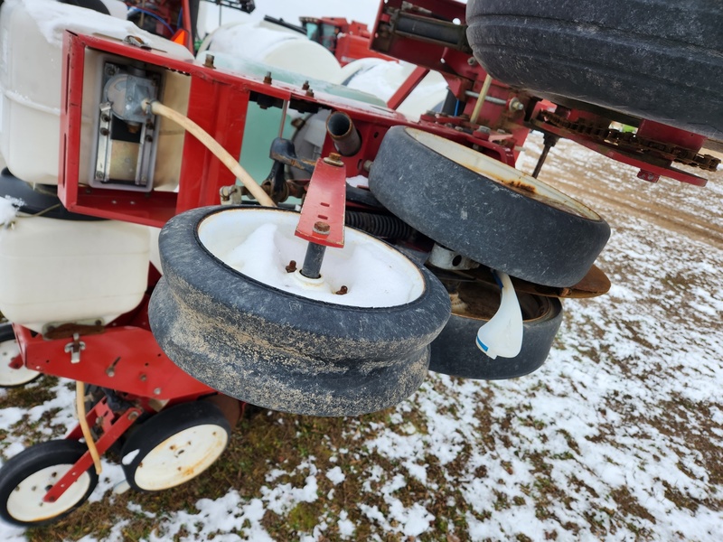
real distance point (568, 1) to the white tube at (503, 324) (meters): 0.402
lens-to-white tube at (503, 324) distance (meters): 0.759
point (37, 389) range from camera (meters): 1.327
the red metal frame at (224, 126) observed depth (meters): 0.823
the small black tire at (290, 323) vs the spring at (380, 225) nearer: small black tire
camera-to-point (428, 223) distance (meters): 0.723
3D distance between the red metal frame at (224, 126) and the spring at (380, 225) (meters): 0.285
